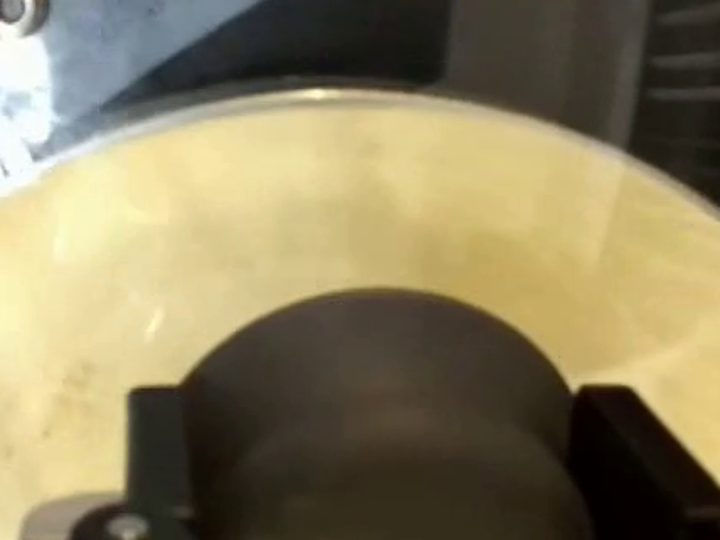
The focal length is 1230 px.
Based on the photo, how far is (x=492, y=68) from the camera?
1.033 ft

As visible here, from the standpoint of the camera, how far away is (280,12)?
11.97 inches

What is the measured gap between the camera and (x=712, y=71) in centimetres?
30.9

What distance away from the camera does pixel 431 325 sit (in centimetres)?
16.1

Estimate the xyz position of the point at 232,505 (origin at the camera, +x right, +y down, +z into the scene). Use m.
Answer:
(-0.015, 0.029, 0.148)

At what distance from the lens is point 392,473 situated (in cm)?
14.7

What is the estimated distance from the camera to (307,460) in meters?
0.147

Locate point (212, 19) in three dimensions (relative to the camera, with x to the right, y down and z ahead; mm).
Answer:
(-36, -61, 302)

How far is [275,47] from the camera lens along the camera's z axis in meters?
0.306

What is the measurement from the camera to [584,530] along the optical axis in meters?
0.156

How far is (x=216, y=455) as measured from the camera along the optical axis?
0.503ft
